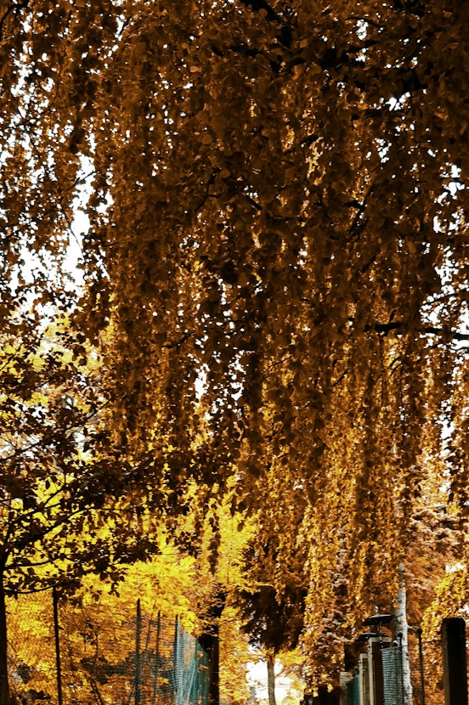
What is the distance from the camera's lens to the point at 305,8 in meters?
4.58

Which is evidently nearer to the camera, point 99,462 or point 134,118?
point 134,118

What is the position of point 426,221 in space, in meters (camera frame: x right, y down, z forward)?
(0.71, -0.49, 3.70)

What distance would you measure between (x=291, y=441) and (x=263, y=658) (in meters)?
24.3

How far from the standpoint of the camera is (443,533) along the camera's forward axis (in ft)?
74.6

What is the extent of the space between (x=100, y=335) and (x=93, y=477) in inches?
70.9

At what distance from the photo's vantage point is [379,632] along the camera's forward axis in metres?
18.3

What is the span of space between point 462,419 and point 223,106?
6077mm

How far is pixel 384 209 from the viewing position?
3.66 m

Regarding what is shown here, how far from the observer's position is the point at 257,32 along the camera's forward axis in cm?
419

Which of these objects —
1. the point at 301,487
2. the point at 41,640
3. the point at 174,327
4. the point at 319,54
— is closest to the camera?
the point at 319,54

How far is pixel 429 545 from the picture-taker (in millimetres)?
23582

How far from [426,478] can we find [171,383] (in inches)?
286

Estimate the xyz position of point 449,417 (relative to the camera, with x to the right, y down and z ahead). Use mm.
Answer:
(2163, 652, 9852)

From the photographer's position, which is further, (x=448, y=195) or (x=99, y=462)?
(x=99, y=462)

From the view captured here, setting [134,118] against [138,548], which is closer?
[134,118]

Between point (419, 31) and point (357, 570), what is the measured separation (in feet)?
22.9

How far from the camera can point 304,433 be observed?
4901mm

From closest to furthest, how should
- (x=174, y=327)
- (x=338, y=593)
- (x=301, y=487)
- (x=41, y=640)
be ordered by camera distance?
(x=174, y=327) → (x=301, y=487) → (x=41, y=640) → (x=338, y=593)

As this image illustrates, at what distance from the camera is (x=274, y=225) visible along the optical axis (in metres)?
4.03

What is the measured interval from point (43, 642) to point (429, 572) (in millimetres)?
14406

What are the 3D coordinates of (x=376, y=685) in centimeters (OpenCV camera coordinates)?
(275, 645, 1877)

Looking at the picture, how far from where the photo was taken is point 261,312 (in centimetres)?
426
